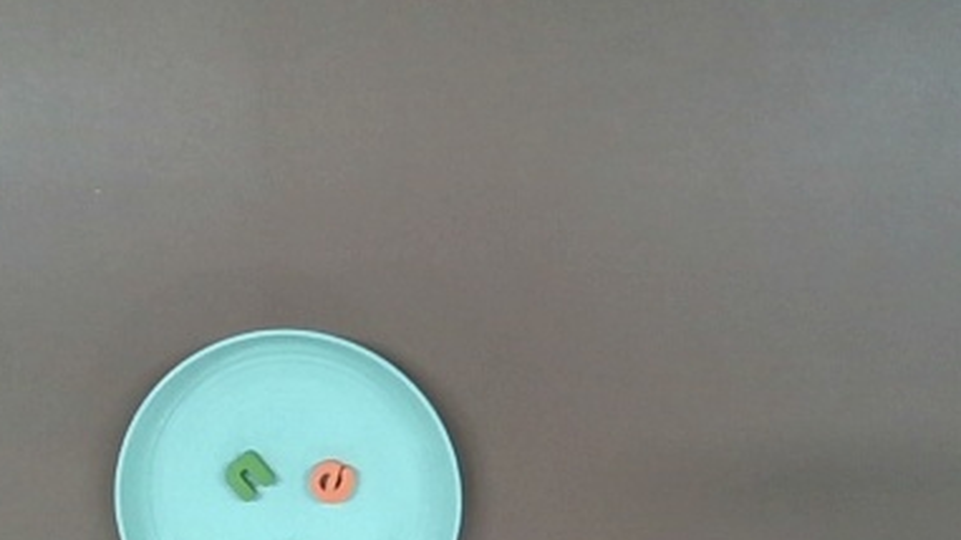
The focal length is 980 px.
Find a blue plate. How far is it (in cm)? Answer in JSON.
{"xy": [306, 402], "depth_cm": 57.0}
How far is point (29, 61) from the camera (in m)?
0.551
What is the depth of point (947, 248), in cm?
54.9
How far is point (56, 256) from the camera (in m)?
0.568
